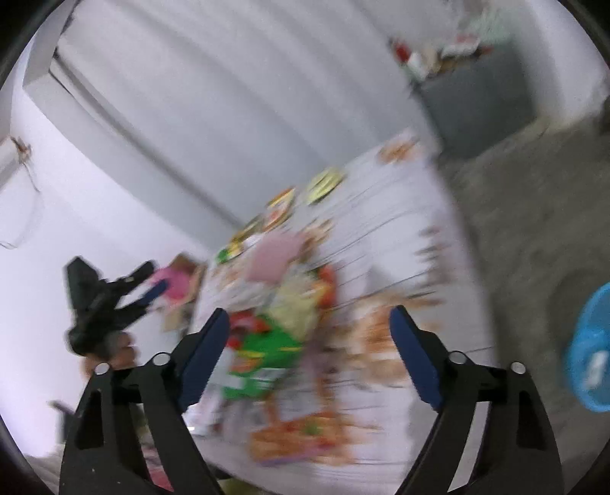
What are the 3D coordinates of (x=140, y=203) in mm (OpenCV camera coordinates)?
(-969, -277, 1058)

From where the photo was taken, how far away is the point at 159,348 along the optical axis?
4.373 ft

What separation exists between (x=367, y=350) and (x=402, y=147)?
1.101 feet

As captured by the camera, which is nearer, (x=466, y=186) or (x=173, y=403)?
(x=173, y=403)

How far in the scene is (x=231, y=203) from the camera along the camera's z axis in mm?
1267

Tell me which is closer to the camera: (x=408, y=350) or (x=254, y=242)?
(x=408, y=350)

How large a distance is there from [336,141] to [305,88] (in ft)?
0.934

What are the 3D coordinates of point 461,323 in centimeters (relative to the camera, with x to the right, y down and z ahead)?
(13.7, 6.5, 17.4)

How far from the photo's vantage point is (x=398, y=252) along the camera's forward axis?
251mm

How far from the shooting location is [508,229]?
1.761 feet

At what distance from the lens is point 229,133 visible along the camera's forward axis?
95.2 cm

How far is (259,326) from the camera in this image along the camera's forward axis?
1.075ft

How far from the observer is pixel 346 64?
26.42 inches

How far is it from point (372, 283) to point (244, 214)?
1.195 metres

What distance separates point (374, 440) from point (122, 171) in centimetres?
154.7

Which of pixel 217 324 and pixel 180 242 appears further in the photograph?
pixel 180 242

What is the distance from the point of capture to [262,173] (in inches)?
44.05
